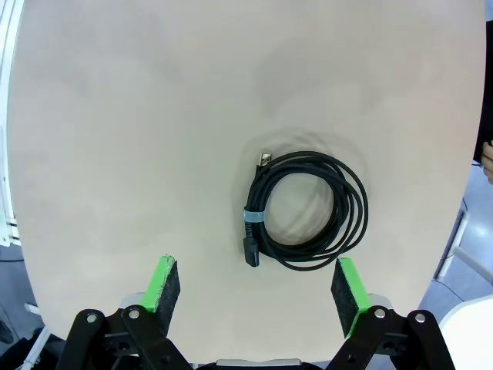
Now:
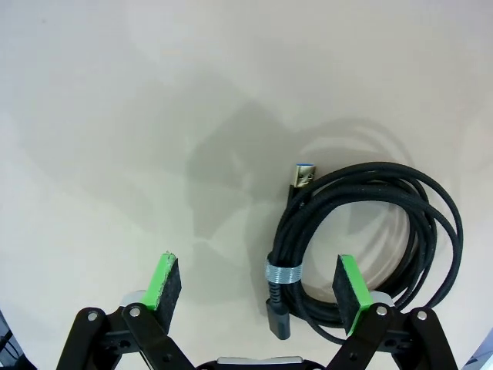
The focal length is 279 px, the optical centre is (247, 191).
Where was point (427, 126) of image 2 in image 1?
[342, 131]
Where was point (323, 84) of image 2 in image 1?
[277, 108]
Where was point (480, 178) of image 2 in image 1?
[386, 164]
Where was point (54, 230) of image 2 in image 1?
[100, 195]
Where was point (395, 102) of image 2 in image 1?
[320, 117]
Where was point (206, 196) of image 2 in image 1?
[208, 170]
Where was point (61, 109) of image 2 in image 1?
[117, 114]
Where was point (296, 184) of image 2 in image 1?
[260, 164]
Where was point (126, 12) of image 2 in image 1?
[164, 58]
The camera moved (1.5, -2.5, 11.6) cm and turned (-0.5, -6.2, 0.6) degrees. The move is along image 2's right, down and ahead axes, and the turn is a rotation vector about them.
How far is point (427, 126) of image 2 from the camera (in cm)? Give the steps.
In image 1: (342, 131)
Lens distortion: too large to triangulate
Estimated depth ≈ 14.6 cm
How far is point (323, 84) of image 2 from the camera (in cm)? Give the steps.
In image 1: (277, 108)
Lens distortion: too large to triangulate
Estimated depth ≈ 14.0 cm
